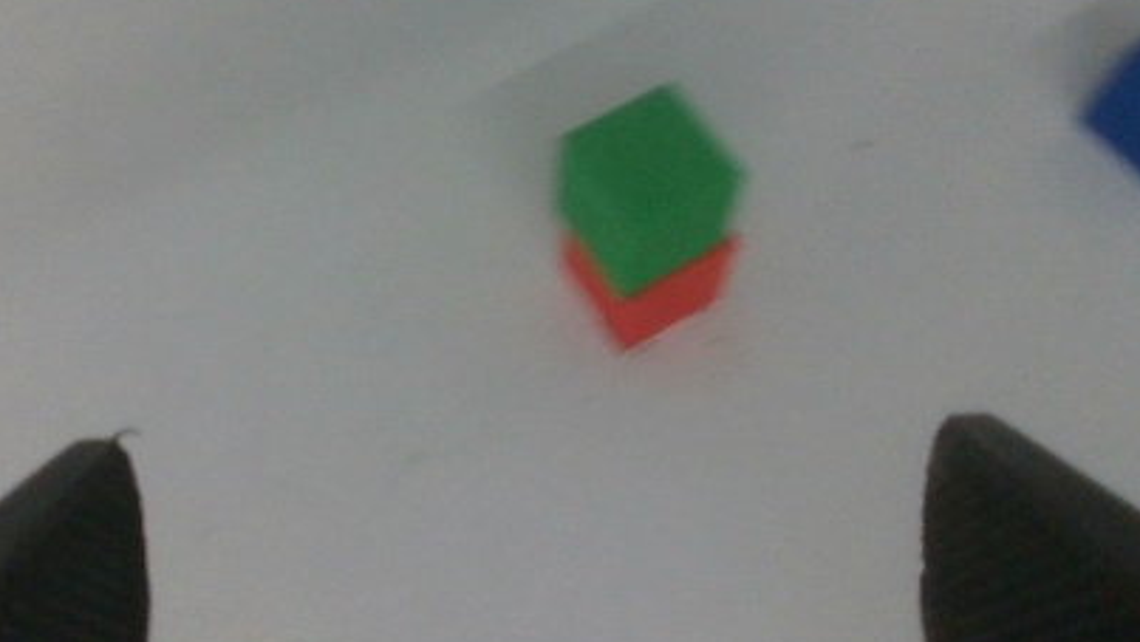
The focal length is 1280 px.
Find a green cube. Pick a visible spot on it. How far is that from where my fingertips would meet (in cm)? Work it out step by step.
Where the fingertips would meet: pixel (531, 529), depth ≈ 11.9 cm
Green cube: pixel (649, 176), depth ≈ 46.1 cm
Forward = object depth - fingertip depth = 46.1 - 11.9 = 34.2 cm
Right of the fingertips ≈ 5.4 cm
Down from the fingertips ≈ -3.8 cm
Straight-line distance = √(forward² + right² + down²) = √(34.2² + 5.4² + (-3.8)²) = 34.8 cm
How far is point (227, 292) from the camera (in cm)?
55.6
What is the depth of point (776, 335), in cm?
54.3
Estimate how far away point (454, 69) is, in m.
0.627
